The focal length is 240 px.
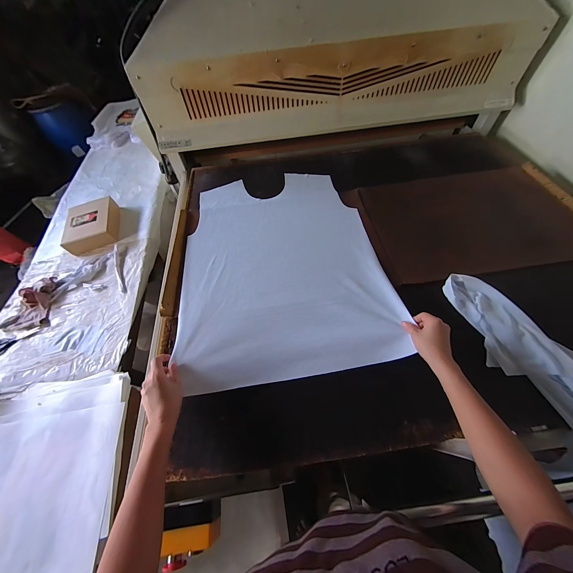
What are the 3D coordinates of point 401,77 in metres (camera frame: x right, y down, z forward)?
(0.413, -0.752, 0.865)

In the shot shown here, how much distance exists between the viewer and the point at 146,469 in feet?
1.19

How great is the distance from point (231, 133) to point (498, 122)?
1189 mm

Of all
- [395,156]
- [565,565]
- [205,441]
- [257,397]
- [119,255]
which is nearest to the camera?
[565,565]

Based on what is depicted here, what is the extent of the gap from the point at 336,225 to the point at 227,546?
0.91 metres

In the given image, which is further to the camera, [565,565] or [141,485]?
[141,485]

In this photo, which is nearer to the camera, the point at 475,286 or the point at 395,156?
the point at 475,286

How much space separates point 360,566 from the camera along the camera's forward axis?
24.1 cm

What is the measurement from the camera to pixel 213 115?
87.1cm

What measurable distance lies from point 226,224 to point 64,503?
789 mm

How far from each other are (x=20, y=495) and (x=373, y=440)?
806mm

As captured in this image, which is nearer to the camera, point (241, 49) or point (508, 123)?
point (241, 49)

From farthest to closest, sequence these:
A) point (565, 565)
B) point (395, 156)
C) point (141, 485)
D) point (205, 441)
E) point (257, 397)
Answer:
1. point (395, 156)
2. point (257, 397)
3. point (205, 441)
4. point (141, 485)
5. point (565, 565)

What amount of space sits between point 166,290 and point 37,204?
5.369 feet

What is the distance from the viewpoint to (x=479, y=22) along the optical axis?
78.4 cm

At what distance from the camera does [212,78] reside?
79.0 cm

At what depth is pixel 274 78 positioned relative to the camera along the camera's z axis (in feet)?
2.68

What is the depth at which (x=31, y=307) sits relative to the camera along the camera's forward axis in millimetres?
955

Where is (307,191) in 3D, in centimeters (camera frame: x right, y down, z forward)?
(7.8, -35.1, 88.6)

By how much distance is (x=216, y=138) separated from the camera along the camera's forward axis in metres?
0.93

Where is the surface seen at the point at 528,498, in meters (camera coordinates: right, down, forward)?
(0.297, 0.261, 0.296)

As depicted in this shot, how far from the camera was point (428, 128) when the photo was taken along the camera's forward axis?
3.623 feet

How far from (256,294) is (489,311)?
556 mm
